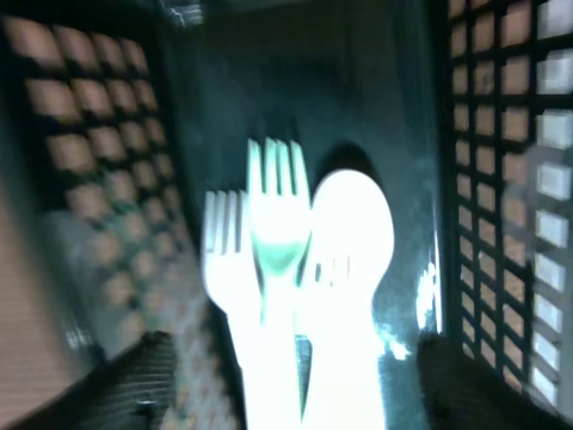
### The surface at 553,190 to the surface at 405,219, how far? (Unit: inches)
2.8 in

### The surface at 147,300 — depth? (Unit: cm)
11.4 cm

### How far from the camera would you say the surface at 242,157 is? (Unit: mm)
153 mm

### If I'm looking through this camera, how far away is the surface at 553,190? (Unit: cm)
9.3 cm

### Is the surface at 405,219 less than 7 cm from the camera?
Nope

